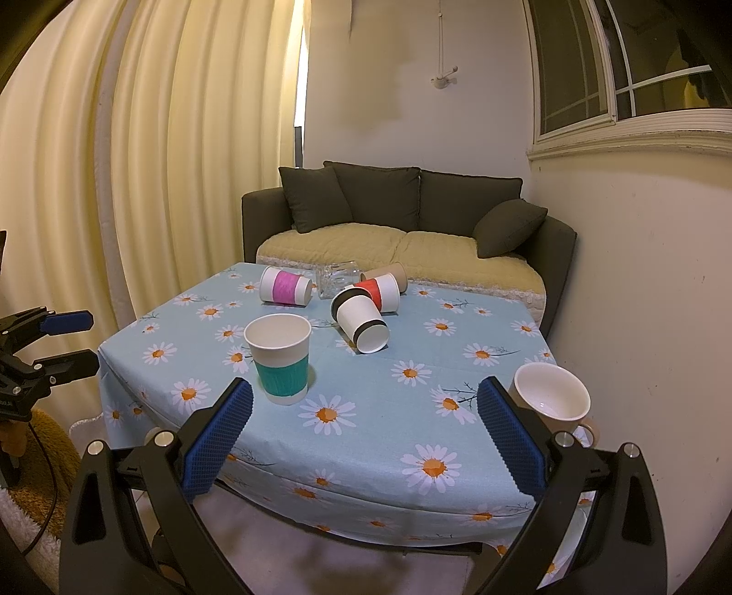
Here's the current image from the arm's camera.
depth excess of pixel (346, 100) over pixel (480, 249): 33.6 centimeters
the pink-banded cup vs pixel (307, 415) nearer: pixel (307, 415)
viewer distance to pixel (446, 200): 129.4 centimeters
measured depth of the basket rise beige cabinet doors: not in view
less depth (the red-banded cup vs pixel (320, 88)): the red-banded cup
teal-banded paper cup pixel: (280, 358)
